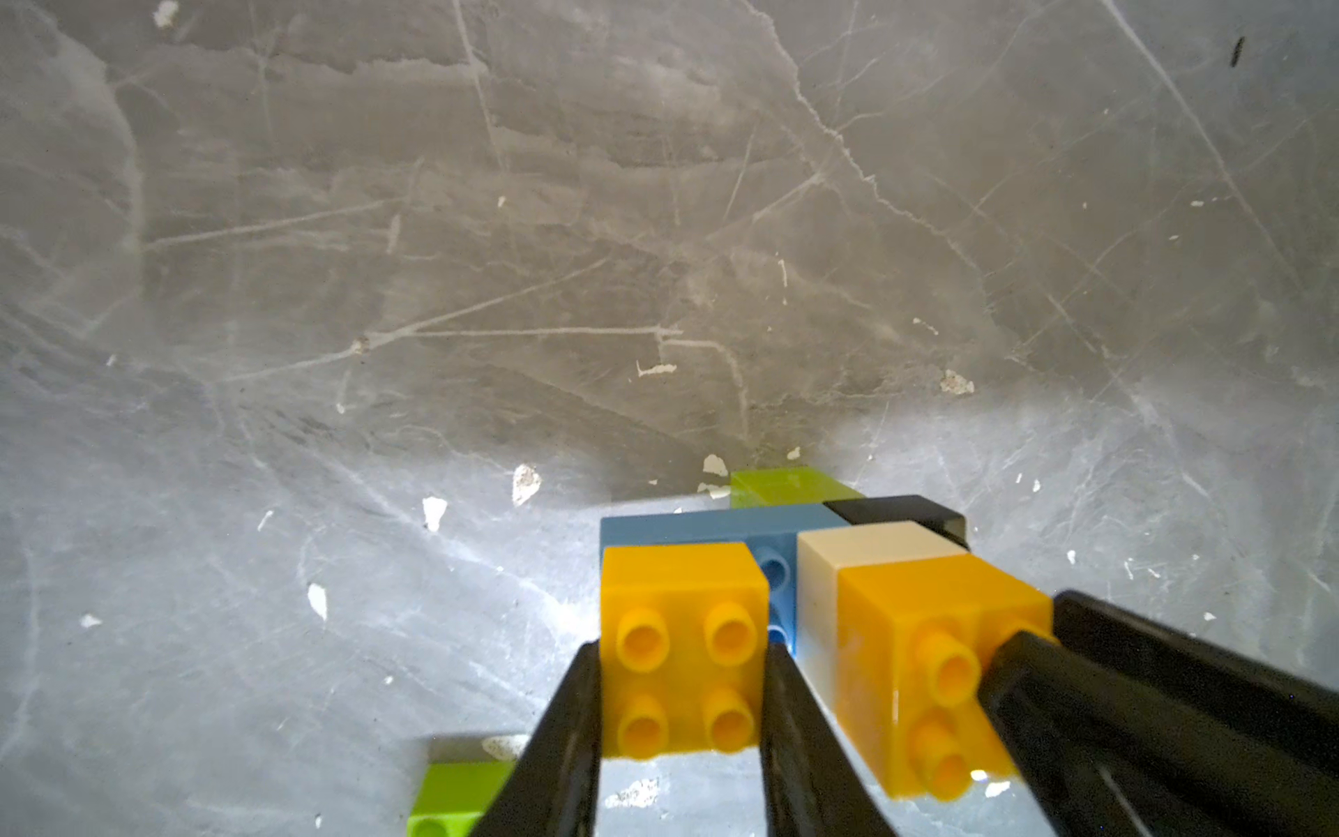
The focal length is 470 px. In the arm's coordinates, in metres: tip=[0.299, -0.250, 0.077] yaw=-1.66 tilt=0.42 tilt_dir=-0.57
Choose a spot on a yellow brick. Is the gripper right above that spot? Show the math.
Yellow brick: pixel (681, 623)
Spot straight below the gripper: (674, 670)
Gap right in the picture ≈ -0.001 m
Gap up in the picture ≈ 0.016 m
Picture right, in the arm's axes = (cos(yaw), sin(yaw)) = (cos(-1.66), sin(-1.66)) = (-0.089, -0.996)
Picture up, in the arm's axes = (-sin(yaw), cos(yaw)) = (0.996, -0.089)
Move = gap right × picture right + gap up × picture up = -0.001 × (-0.089, -0.996) + 0.016 × (0.996, -0.089) = (0.016, 0.000) m
Target = tip + move = (0.299, -0.250) + (0.016, 0.000) = (0.315, -0.250) m
Distance to move = √(0.016² + 0.000²) = 0.016 m
Lined up (within 0.02 m)? 0.016 < 0.02, so yes
